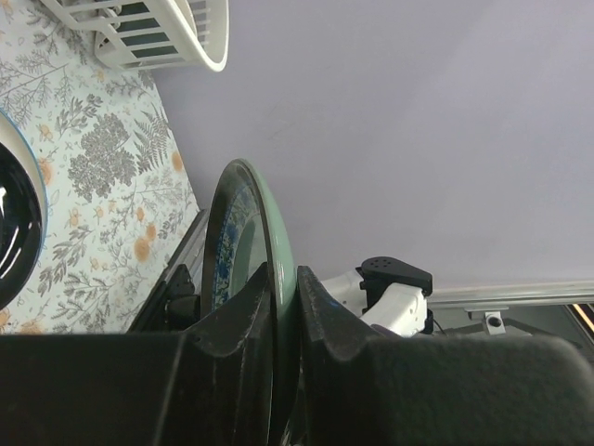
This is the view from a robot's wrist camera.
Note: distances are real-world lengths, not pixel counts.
Between the point at (379, 294) and the point at (235, 309), the distance is 50 centimeters.
The vector from the point at (203, 167) to the point at (206, 40) has a length of 28 centimeters.
The segment joining the point at (346, 231) and the point at (175, 115) has a length of 44 centimeters.
The z-distance from the camera to the point at (206, 40) is 56 centimeters.
Relative to the camera, the point at (203, 167) sits at a depth of 77 centimeters.
Between the point at (235, 309) and the point at (175, 115), the more distant from the lens is the point at (175, 115).
For the point at (379, 294) versus the point at (346, 231), the deeper object is the point at (346, 231).
The distance from the camera to the point at (345, 230) is 82 centimeters.
